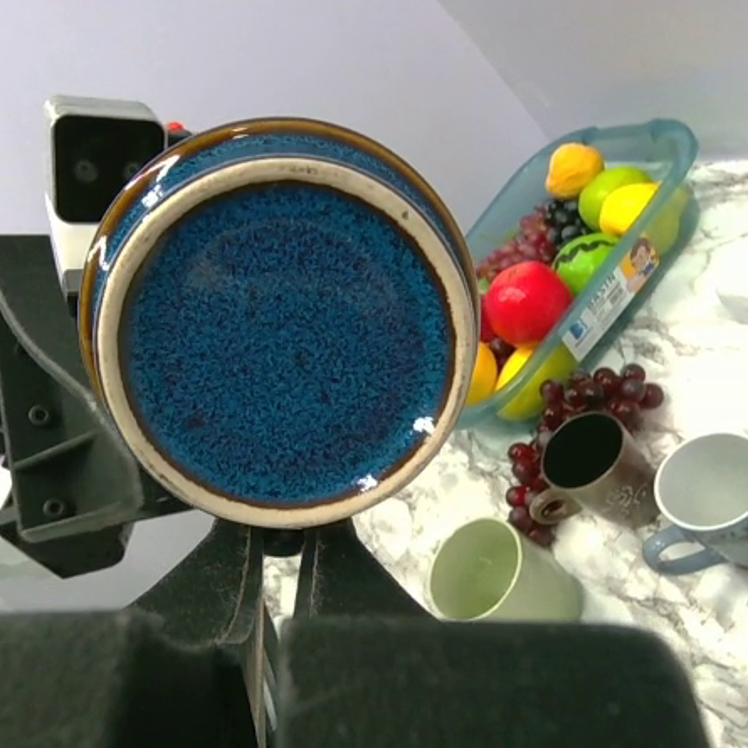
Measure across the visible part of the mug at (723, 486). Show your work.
Real size ≈ 8.0 cm
Opposite edges: (722, 432), (726, 560)
Apparent size = √((726 − 722)² + (560 − 432)²) = 128 px
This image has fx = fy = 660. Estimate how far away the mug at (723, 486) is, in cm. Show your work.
Depth = focal length × real size ÷ apparent size = 660 × 8.0 ÷ 128 = 41.2 cm
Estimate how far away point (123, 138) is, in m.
0.242
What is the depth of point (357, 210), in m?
0.094
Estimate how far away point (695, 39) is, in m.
0.577
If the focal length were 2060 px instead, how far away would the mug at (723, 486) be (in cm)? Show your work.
Depth = focal length × real size ÷ apparent size = 2060 × 8.0 ÷ 128 = 128.8 cm
